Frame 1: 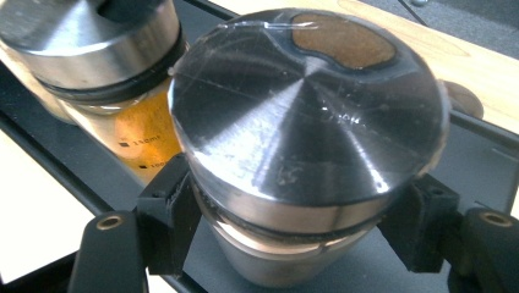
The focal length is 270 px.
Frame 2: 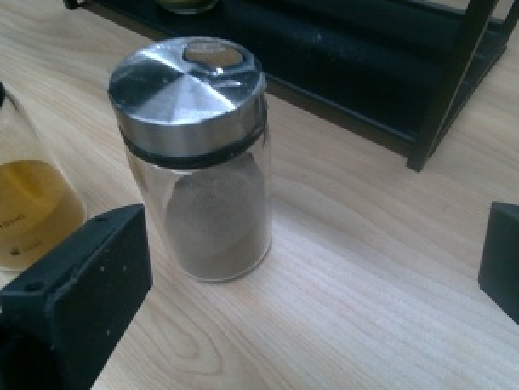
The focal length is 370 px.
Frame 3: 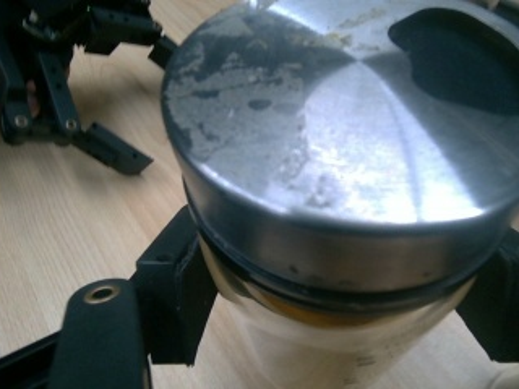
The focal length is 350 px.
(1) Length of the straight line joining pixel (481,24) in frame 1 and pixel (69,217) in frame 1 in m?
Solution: 2.008 metres
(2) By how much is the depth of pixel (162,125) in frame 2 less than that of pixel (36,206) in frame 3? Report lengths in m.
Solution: 0.093 metres
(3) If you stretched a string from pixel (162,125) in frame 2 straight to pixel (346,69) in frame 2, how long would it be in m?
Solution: 0.217 metres
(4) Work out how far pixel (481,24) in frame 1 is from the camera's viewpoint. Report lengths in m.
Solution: 1.465 metres
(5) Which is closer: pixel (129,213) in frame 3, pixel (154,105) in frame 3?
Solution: pixel (129,213) in frame 3
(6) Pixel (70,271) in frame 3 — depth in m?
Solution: 0.195 metres
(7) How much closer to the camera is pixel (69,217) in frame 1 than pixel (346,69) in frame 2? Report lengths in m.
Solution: 0.128 metres
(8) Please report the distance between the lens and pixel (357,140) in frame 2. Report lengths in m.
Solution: 0.279 metres
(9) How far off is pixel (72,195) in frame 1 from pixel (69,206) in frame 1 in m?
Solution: 0.008 metres
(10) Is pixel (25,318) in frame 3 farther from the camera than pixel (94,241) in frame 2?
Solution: yes
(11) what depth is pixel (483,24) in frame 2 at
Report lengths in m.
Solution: 0.175 metres
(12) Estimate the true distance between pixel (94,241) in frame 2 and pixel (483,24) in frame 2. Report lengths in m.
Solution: 0.198 metres
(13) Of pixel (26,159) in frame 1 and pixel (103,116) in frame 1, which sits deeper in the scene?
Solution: pixel (26,159) in frame 1
